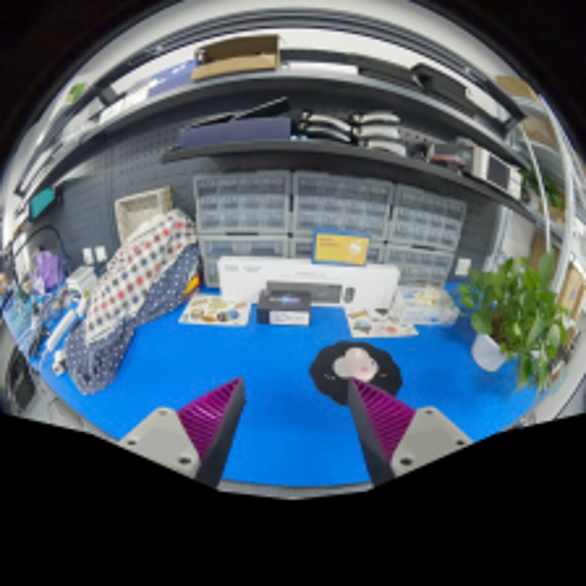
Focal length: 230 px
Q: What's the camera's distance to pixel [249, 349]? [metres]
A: approx. 0.548 metres
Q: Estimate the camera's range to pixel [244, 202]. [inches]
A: approx. 24.2 inches
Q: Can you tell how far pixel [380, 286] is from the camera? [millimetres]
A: approx. 660 millimetres
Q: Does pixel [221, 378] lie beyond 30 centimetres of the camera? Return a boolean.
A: true
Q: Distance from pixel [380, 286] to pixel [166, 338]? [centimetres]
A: approx. 64.2 centimetres
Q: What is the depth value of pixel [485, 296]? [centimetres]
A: approx. 44.4 centimetres
